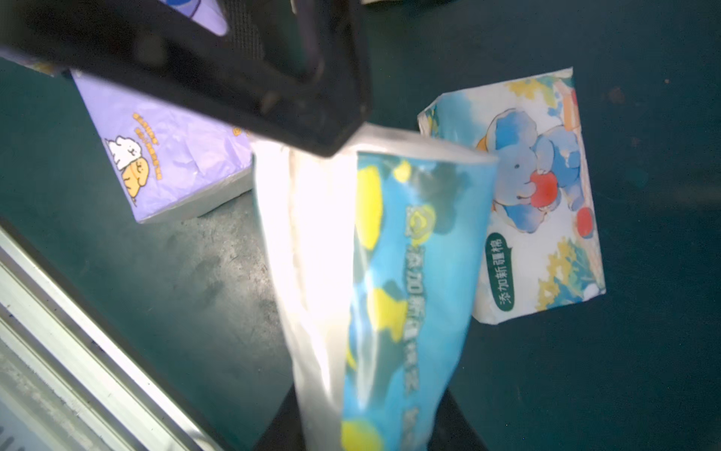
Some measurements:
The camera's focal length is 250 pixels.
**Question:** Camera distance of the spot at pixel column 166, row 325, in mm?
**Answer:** around 209mm

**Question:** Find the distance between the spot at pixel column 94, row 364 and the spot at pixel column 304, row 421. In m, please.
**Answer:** around 0.254m

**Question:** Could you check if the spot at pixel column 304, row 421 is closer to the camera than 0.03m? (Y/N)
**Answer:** N

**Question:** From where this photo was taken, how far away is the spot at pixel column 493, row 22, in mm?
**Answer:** around 217mm

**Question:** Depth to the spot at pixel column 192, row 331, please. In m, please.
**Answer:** around 0.209m

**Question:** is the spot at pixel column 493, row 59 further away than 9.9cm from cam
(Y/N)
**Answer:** Y

